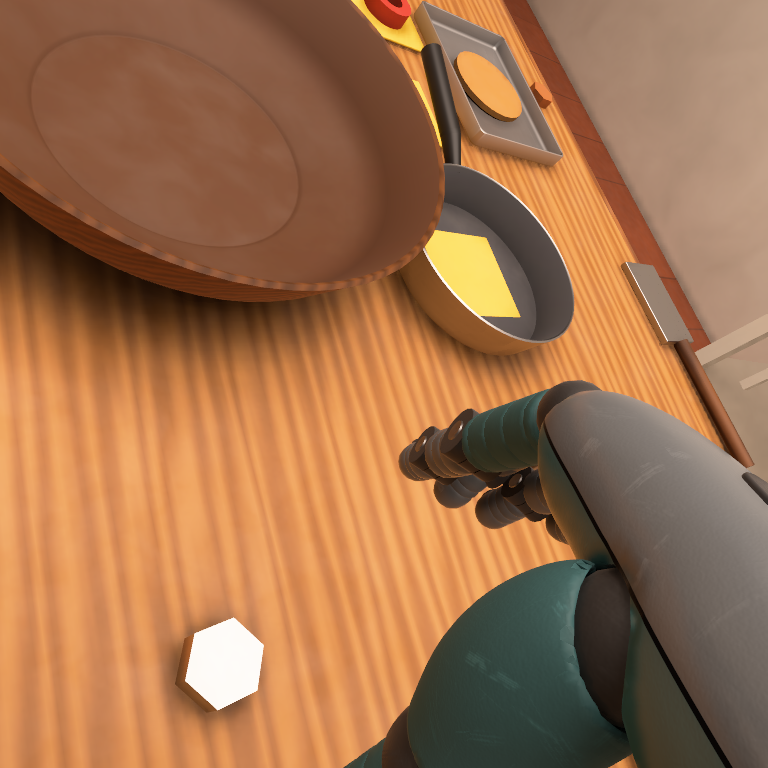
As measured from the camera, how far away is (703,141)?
3.13m

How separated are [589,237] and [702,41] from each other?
9.958 ft

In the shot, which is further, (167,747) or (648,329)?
(648,329)

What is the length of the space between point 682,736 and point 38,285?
1.306 ft

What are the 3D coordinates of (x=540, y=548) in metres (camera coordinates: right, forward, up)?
(0.126, 0.511, -0.132)

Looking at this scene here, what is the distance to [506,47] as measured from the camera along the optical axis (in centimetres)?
89.6

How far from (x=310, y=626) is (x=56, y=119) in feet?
1.22

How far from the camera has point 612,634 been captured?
0.09m

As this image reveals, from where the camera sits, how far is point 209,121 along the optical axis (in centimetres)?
50.9

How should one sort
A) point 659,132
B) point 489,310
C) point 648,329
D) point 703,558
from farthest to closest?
1. point 659,132
2. point 648,329
3. point 489,310
4. point 703,558

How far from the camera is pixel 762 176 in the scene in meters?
2.93

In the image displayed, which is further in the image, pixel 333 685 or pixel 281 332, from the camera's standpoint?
pixel 281 332

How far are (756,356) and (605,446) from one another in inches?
131.88

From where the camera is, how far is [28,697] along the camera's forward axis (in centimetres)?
28.6

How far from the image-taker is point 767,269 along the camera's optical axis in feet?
9.62

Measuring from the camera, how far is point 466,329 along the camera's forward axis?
0.55 m

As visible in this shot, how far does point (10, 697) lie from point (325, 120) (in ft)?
1.58

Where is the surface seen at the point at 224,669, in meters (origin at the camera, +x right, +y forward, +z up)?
(-0.081, 0.322, -0.145)

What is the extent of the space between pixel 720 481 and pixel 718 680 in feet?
0.12

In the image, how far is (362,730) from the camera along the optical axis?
1.192 feet

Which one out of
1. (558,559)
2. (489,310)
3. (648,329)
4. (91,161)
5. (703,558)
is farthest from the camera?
(648,329)

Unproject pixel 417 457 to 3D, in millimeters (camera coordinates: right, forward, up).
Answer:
(11, 202, -23)

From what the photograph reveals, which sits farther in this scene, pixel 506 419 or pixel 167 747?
pixel 167 747
